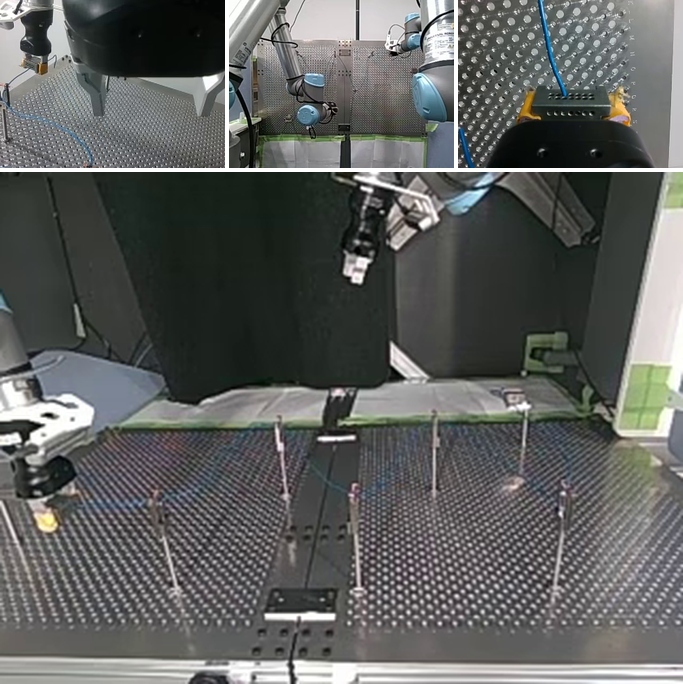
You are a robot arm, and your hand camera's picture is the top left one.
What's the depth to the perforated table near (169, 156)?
70.0 cm.
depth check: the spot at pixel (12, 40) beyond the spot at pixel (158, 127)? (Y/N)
Y.
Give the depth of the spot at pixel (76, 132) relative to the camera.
73.0 cm.
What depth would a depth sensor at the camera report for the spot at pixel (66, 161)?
63.9 cm.
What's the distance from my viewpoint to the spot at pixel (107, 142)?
71.4 cm.
